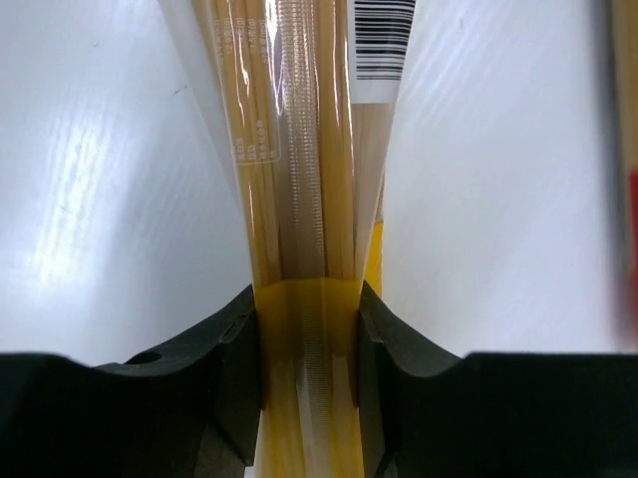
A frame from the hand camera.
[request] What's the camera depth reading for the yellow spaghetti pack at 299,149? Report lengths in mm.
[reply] 103 millimetres.
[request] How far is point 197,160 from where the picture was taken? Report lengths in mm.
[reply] 143 millimetres.
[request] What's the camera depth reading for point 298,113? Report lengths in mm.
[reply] 101 millimetres.
